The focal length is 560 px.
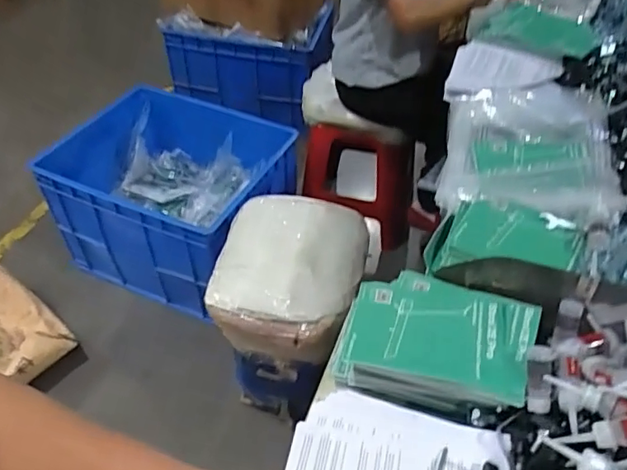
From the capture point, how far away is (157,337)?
5.281 ft

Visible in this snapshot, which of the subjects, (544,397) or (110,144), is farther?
(110,144)

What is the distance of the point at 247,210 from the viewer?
4.241 ft

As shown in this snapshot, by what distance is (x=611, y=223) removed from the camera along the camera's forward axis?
751mm

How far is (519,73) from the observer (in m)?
1.133

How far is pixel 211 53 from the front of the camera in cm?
219.7

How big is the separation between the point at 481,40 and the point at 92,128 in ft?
4.018

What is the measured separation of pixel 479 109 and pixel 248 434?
999 millimetres

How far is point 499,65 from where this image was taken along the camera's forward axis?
3.768 ft

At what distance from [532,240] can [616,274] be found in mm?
120

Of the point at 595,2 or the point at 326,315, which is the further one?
the point at 595,2

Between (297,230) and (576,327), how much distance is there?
2.236ft

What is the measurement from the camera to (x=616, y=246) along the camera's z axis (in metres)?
0.719

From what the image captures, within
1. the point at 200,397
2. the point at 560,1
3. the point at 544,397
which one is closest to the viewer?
the point at 544,397

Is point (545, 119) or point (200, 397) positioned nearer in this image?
point (545, 119)

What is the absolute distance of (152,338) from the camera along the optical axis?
160.9cm

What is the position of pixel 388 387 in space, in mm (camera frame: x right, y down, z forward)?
(90, 184, 666)

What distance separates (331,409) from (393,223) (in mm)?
1221

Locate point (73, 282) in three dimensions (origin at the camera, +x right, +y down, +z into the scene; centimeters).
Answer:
(-76.3, 15.1, 180.5)

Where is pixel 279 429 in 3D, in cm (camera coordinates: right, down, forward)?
(-8.7, 49.9, 143.3)

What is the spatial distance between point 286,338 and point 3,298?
1014 millimetres

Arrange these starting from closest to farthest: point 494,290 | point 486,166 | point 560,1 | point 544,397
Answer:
point 544,397
point 494,290
point 486,166
point 560,1

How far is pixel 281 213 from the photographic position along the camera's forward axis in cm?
126.8
